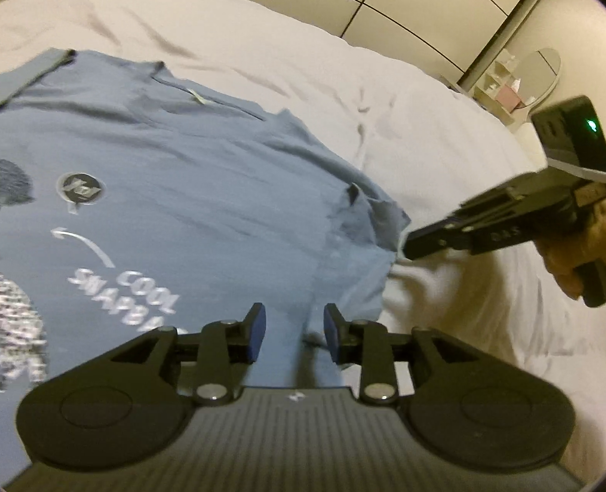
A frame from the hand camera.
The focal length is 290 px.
(1) Estimate depth: the point at <495, 98>. [inches] Digits only.
Solution: 56.1
(2) How far is the point at <120, 223> from where the picture was taken in inches? Digits only.
Solution: 6.1
(3) Which of the two, the point at <405, 322> or the point at <58, 265>, is further from the camera?
Solution: point at <405, 322>
(4) Judge whether the point at <297, 259> lies more than 20 inches away from the camera.
Solution: No
